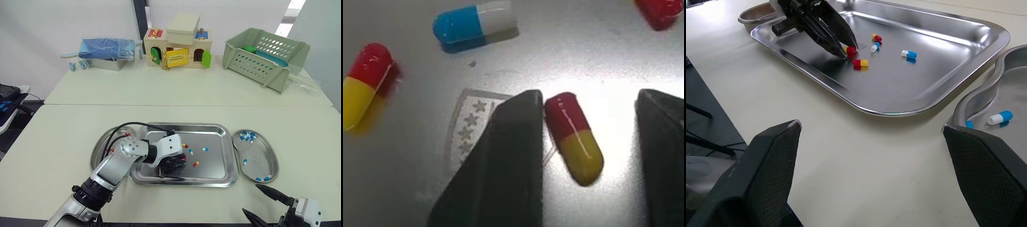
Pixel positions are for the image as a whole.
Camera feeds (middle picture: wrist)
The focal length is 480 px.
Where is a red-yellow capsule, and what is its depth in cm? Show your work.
Position in the image: (573, 136)
Opposite edges: (554, 95), (594, 181)
Size in the image = √((594 - 554)² + (181 - 95)²) = 95 px
Physical size ≈ 2.0 cm
Distance = focal length · physical size / size in the image = 480 · 2.0 / 95 = 10.1 cm
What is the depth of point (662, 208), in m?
0.081
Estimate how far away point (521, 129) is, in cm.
8.5
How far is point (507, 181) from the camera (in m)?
0.072
